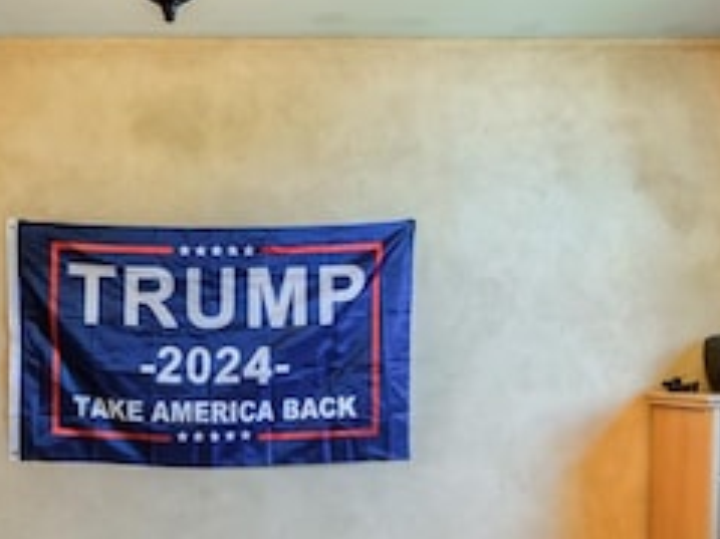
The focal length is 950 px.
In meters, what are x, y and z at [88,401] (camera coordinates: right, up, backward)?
(-0.96, -0.47, -3.26)

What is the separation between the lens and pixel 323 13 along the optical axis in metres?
3.47

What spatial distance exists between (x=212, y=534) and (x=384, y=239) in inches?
48.3

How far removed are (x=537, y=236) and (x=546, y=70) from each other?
0.60m

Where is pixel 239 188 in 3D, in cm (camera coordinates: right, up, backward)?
(-44, 29, -348)

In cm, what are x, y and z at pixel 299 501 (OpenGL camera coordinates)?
(-22, -84, -344)

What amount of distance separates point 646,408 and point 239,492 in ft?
4.95

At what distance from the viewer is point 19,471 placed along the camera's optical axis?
3227 mm

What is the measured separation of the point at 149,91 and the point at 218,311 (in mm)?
837

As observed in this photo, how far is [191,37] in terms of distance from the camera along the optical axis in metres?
3.49

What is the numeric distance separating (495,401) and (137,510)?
136cm

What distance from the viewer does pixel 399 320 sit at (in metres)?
3.53

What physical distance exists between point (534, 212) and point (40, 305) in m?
1.82

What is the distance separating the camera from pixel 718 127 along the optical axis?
3.88 metres

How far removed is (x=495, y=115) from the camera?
3.72m

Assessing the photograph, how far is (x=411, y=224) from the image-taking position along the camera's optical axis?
357cm

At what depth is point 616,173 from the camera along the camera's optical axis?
3.79 metres

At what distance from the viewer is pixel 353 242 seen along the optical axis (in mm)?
3506
